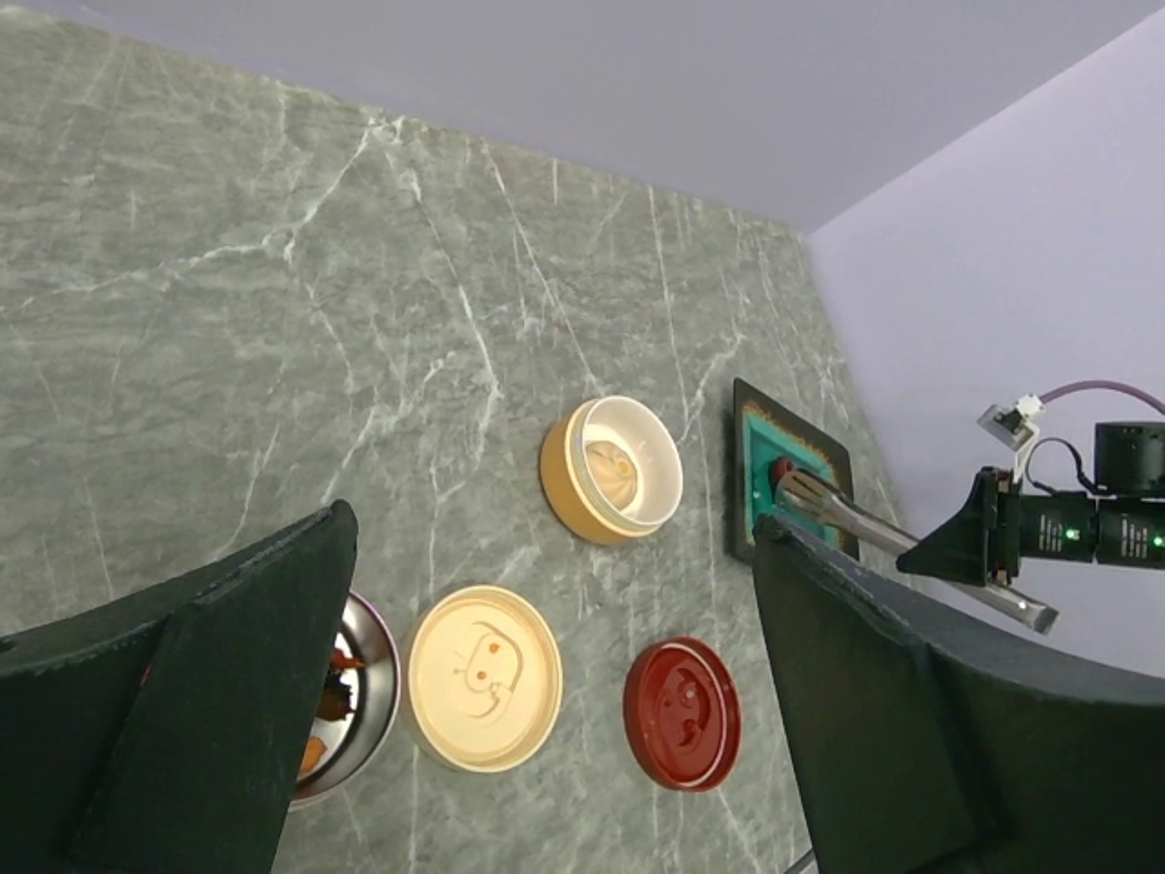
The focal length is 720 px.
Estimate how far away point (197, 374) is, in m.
0.429
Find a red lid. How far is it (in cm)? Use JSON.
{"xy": [681, 705], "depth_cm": 57.4}
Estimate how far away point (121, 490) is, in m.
0.381
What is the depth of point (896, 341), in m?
1.015
